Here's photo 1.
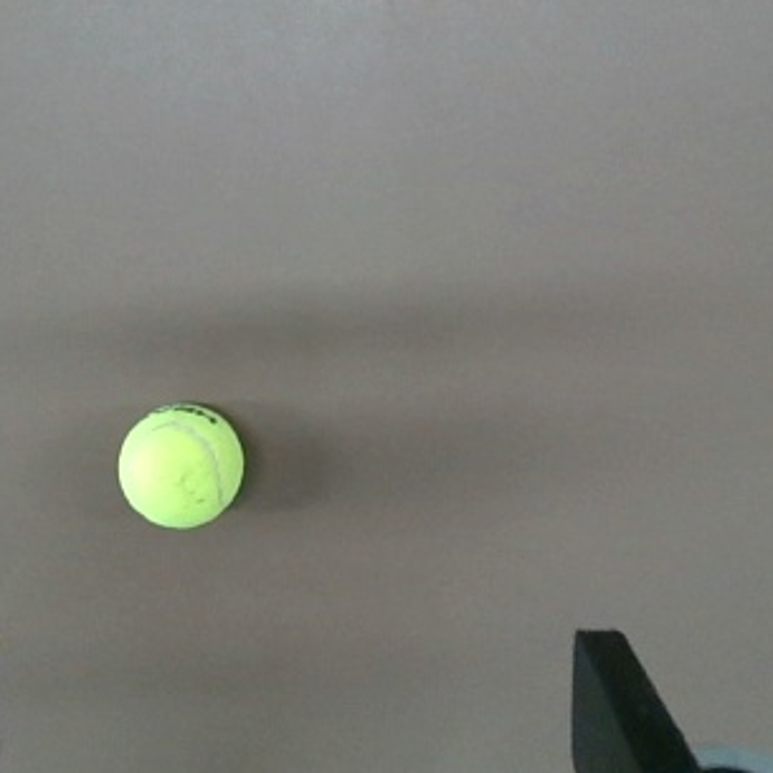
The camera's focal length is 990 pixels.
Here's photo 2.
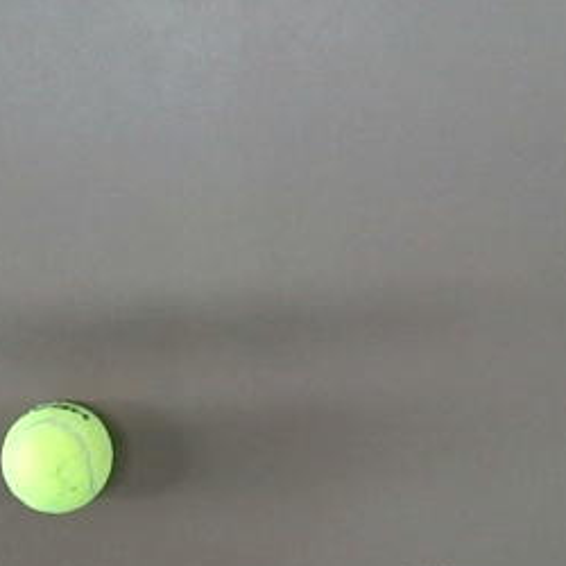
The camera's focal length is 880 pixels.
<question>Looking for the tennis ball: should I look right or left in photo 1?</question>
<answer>left</answer>
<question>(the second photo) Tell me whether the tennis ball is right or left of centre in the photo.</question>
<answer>left</answer>
